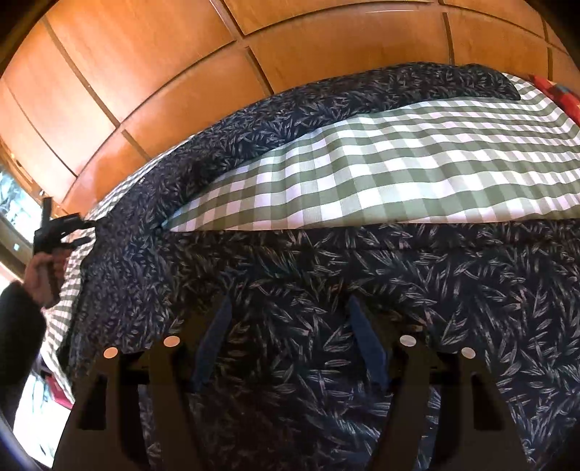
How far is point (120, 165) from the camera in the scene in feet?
1.759

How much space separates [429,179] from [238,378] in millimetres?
180

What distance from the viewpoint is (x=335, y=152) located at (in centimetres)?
18.2

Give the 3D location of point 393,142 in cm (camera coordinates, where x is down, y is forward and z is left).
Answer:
(-8.5, 16.6, -9.0)

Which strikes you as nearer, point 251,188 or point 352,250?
point 352,250

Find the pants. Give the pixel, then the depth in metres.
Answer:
(326, 283), 0.123 metres

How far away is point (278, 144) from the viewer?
228 mm

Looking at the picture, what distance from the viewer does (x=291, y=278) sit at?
0.436 ft

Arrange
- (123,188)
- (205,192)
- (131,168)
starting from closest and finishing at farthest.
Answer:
(205,192) → (123,188) → (131,168)

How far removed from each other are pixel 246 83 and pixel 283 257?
42.1cm

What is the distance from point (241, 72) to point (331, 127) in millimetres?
304

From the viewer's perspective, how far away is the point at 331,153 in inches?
7.24

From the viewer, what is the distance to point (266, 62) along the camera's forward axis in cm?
33.6

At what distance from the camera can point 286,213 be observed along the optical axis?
0.165m

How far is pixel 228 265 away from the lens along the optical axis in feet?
0.504

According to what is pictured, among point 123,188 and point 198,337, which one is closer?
point 198,337

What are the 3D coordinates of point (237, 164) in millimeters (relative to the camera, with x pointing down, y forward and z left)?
(-85, 234, 58)

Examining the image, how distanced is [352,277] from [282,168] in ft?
0.418
